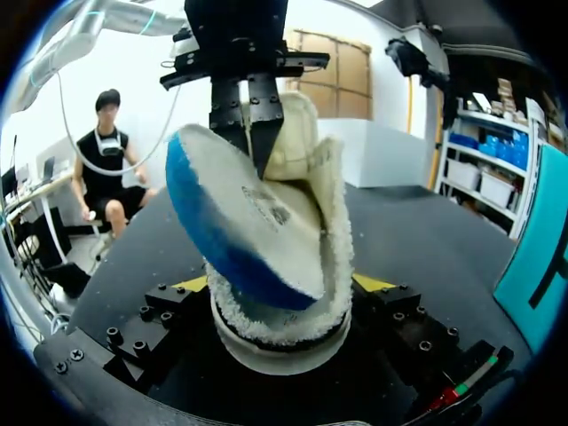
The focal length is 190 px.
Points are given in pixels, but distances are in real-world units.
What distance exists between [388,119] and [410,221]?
1887 mm

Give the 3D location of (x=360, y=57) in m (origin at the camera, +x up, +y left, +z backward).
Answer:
(1.435, -0.710, -1.220)

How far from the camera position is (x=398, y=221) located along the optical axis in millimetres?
233

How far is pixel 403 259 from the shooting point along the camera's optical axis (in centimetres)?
15.5

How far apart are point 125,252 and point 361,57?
2.041 metres

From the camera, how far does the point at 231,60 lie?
0.105 metres

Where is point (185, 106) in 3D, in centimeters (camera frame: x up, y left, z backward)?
(82.6, 80.1, -118.7)

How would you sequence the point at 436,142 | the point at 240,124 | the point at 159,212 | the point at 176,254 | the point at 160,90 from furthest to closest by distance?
the point at 436,142, the point at 160,90, the point at 159,212, the point at 176,254, the point at 240,124

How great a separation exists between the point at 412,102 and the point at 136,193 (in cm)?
220.6

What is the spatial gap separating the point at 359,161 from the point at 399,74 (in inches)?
84.73

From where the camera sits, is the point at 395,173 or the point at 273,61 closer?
the point at 273,61

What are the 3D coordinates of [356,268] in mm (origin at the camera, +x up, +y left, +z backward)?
(-50, -61, -147)

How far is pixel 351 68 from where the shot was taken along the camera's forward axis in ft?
4.113

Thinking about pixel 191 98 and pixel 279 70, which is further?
pixel 191 98

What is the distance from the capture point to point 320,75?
4.033 feet

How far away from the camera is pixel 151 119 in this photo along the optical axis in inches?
44.55

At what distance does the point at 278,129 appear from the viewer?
4.38 inches

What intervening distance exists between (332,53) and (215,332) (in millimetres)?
1836

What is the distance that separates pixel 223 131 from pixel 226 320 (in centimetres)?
10.6

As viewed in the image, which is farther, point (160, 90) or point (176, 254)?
point (160, 90)

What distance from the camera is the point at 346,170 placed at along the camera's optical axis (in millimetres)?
400

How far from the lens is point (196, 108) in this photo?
48.13 inches

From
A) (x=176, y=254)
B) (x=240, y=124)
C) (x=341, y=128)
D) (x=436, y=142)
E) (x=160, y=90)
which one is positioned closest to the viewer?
(x=240, y=124)
